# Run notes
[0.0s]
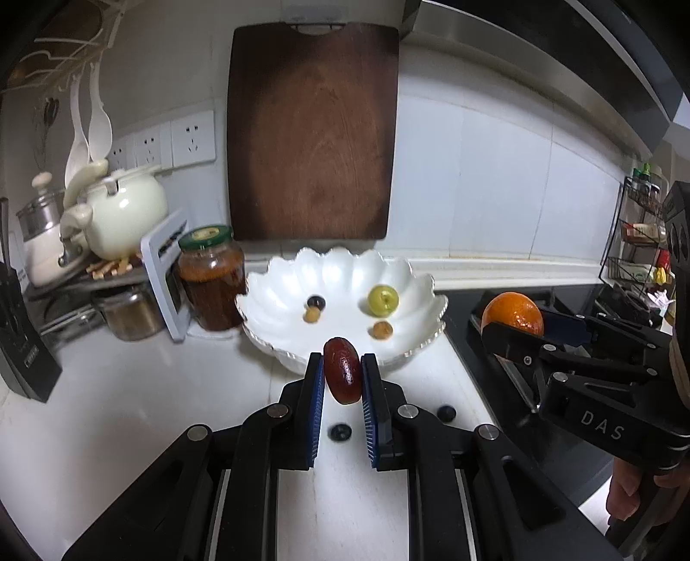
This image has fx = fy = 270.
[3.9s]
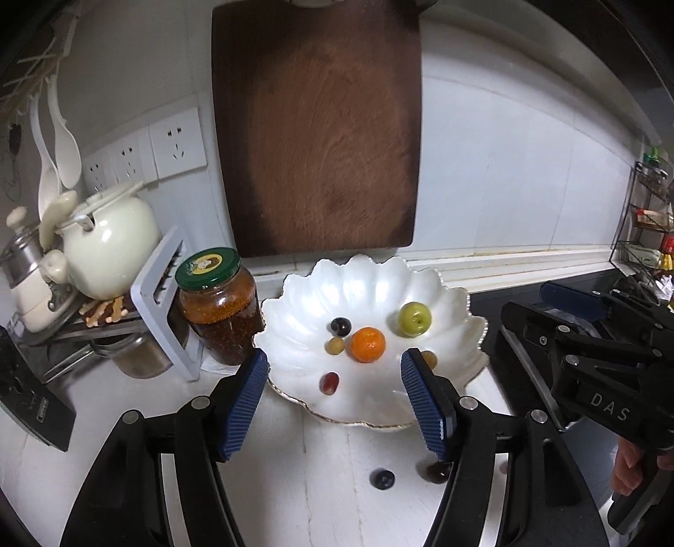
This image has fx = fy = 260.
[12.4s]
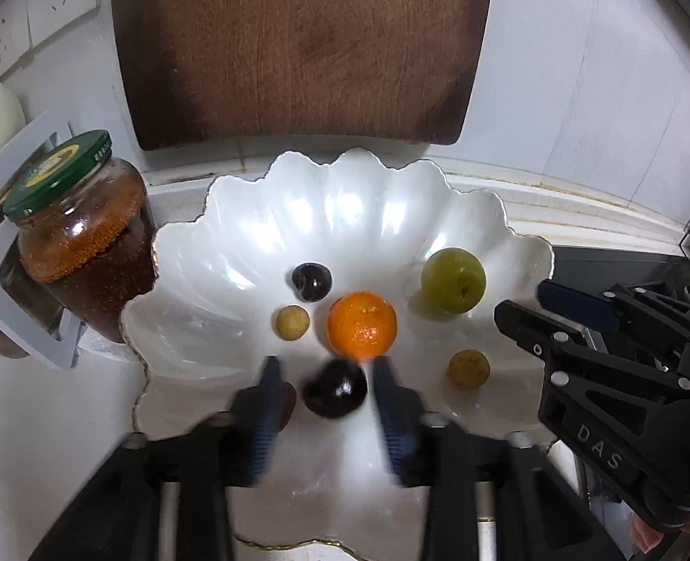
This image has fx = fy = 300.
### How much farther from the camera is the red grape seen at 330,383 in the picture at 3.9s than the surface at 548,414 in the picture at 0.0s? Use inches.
8.4 inches.

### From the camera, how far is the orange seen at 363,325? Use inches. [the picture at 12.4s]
6.8 inches.

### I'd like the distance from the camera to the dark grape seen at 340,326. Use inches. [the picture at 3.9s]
13.7 inches.

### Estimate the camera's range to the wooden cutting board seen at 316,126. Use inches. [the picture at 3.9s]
10.9 inches.

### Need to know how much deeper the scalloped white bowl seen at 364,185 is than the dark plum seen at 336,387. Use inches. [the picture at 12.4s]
5.9 inches.

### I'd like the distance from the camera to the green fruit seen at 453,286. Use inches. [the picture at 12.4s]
7.6 inches.

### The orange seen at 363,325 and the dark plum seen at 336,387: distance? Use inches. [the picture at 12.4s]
2.8 inches.

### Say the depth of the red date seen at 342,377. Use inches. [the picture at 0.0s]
4.4 inches.

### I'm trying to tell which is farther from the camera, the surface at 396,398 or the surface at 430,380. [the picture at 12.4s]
The surface at 430,380.

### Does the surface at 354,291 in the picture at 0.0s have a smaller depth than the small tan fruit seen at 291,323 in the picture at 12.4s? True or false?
False.

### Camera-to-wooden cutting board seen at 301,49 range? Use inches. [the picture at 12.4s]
6.1 inches.

